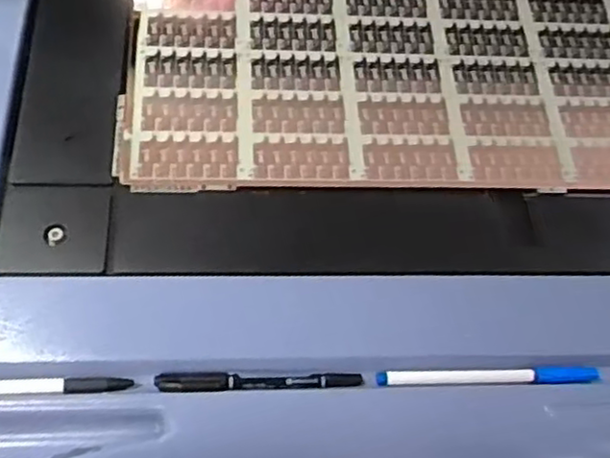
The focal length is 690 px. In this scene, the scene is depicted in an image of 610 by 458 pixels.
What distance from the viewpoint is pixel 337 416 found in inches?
19.31

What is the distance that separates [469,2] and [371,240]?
28.3cm

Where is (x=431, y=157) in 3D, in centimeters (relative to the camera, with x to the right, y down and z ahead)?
(10.4, -5.9, 56.9)

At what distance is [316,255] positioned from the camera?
52.4 centimetres

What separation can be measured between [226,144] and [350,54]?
5.79 inches

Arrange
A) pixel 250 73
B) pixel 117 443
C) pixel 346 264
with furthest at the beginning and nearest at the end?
pixel 250 73 → pixel 346 264 → pixel 117 443

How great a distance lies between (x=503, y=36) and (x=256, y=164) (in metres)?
0.279

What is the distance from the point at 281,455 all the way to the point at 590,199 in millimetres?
324

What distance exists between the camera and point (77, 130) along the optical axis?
54.3cm

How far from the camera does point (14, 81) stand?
0.554m

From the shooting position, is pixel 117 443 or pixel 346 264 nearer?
pixel 117 443

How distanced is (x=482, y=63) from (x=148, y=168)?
0.312 metres

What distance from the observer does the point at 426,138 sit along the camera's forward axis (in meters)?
0.577

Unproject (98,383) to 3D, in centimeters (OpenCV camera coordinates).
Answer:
(-13.6, 10.2, 45.6)

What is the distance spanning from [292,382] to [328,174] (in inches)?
6.68

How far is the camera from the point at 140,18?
60.1 centimetres

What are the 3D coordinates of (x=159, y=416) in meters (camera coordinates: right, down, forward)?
(-0.095, 0.123, 0.454)

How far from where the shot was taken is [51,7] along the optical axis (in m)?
0.597

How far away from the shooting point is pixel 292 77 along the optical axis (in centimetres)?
59.2

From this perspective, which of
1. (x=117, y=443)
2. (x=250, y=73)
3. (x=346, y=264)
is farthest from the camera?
(x=250, y=73)

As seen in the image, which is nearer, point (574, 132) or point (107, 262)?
point (107, 262)

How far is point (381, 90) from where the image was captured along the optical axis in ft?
1.952

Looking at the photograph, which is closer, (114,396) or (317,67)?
(114,396)
